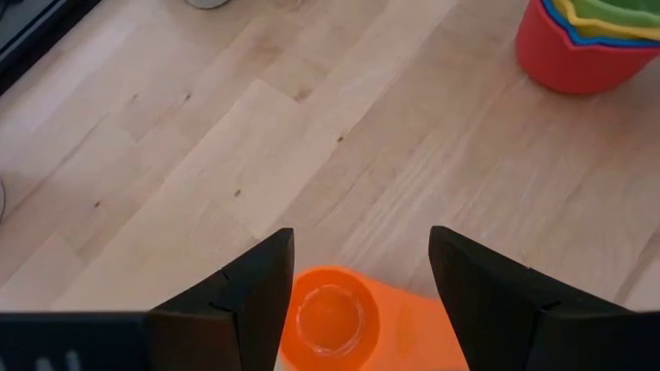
### How far forward until the jaws are level with the orange cup located at [361, 326]?
1. 5.5 cm
2. 3.2 cm
1

